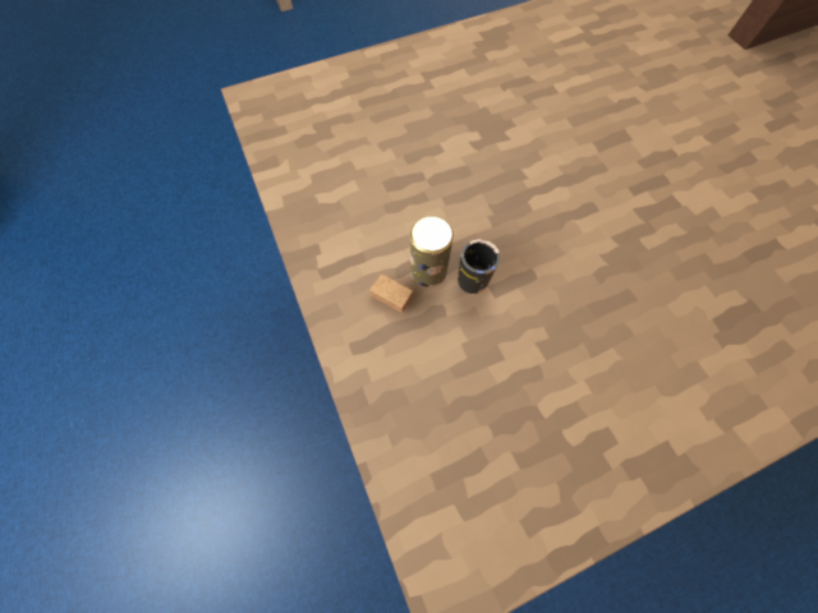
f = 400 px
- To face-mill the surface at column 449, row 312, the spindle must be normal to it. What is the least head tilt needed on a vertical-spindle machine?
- About 0 degrees.
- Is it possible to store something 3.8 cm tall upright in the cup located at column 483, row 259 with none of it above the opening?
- Yes.
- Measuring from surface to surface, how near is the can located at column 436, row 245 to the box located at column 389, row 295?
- About 2.3 cm.
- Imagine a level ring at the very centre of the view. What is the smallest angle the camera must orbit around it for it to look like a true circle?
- About 24 degrees.
